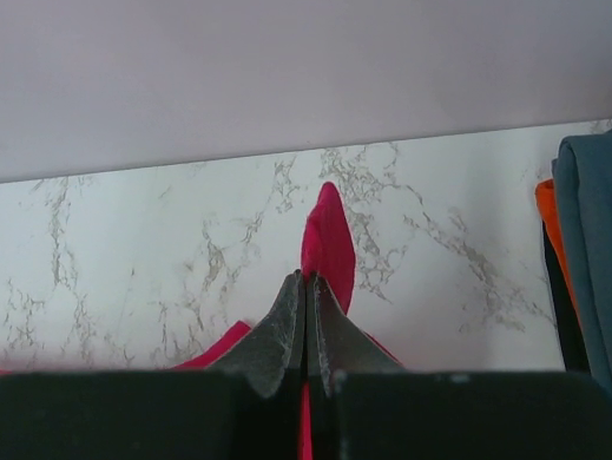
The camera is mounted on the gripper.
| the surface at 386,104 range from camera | 11.0 in |
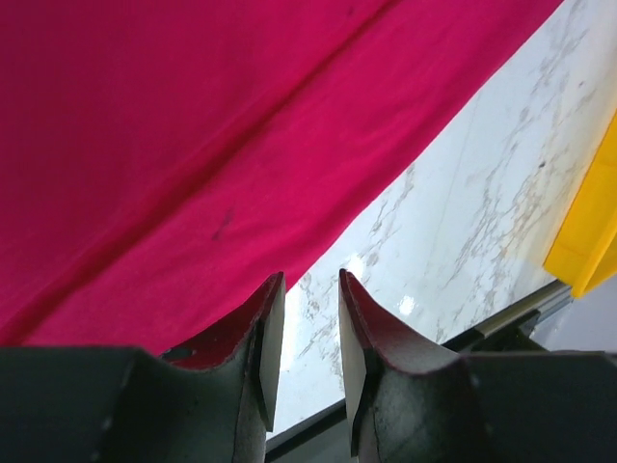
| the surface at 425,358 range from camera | 2.7 in |
